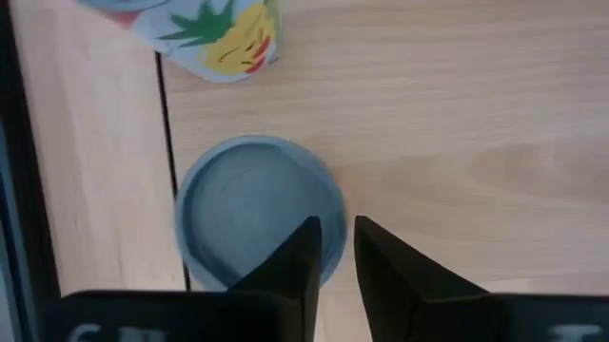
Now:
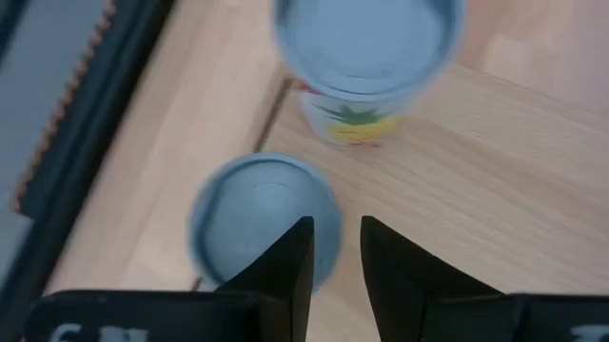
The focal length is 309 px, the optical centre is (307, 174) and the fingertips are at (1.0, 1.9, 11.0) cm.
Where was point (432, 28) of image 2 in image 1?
out of view
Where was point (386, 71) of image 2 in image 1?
out of view
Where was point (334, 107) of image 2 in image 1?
[170, 26]
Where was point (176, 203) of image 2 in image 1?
[139, 224]
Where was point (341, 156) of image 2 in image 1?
[255, 89]
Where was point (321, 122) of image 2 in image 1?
[189, 58]
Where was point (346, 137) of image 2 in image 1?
[234, 63]
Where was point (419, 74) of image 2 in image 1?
out of view
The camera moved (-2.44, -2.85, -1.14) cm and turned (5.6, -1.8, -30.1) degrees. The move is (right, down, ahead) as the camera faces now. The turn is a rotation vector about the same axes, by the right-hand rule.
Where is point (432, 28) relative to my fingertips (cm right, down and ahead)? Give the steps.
Same point in image 1: out of view, so can't triangulate
Estimated depth ≈ 10.5 cm
Right of the camera = (x - centre x) · depth / focal length = (432 - 307) · 10.5 / 309 = 4.2 cm
Down from the camera = (y - centre y) · depth / focal length = (28 - 174) · 10.5 / 309 = -5.0 cm
From the fingertips = (right, down, depth) - fingertips = (4.2, -5.0, 10.5) - (1.0, 1.9, 11.0) = (3.2, -6.9, -0.5) cm
Would the fingertips close on that exact spot? no
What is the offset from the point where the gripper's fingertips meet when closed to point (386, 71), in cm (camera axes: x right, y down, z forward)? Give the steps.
Same point in image 1: out of view, so can't triangulate
Estimated depth ≈ 10.7 cm
Right of the camera = (x - centre x) · depth / focal length = (386 - 307) · 10.7 / 309 = 2.7 cm
Down from the camera = (y - centre y) · depth / focal length = (71 - 174) · 10.7 / 309 = -3.6 cm
From the fingertips = (right, down, depth) - fingertips = (2.7, -3.6, 10.7) - (1.0, 1.9, 11.0) = (1.7, -5.5, -0.3) cm
Would the fingertips close on that exact spot? no
